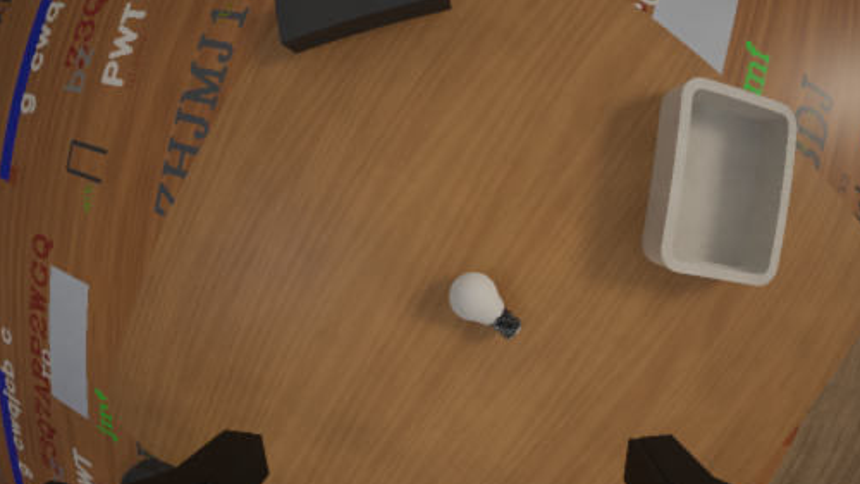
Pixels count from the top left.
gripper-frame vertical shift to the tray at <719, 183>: Up 7.5 cm.
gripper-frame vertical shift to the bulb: Up 0.8 cm.
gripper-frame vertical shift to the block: Up 16.8 cm.
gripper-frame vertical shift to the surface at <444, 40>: Up 15.2 cm.
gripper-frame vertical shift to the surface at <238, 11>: Up 18.7 cm.
